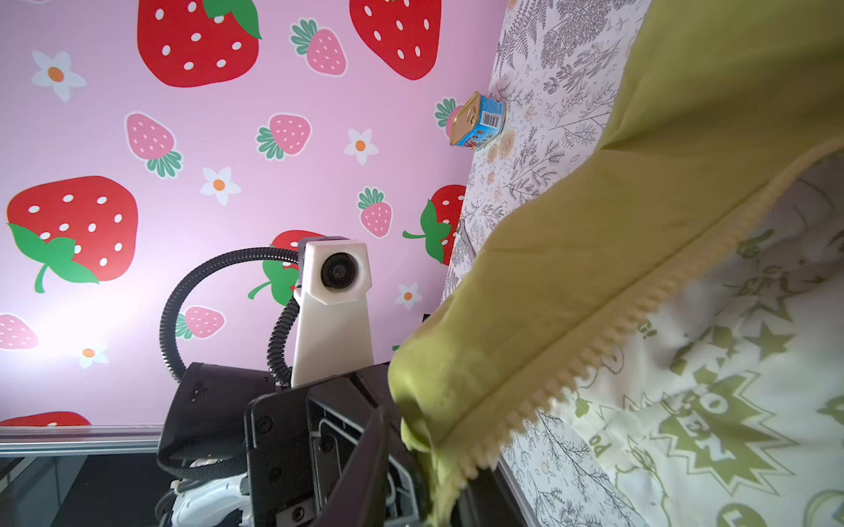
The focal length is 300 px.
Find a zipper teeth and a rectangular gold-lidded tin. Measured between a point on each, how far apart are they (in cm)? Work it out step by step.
Zipper teeth: at (482, 456), depth ≈ 6.8 cm
Rectangular gold-lidded tin: at (479, 119), depth ≈ 45.4 cm
Gap across the image ≈ 25.5 cm
Depth gap = 45.4 − 6.8 = 38.6 cm
Total distance = √(gap across the image² + depth gap²) = √(25.5² + 38.6²) = 46.3 cm
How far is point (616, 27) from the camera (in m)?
0.285
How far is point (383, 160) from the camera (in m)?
0.587
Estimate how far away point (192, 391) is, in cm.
16.3
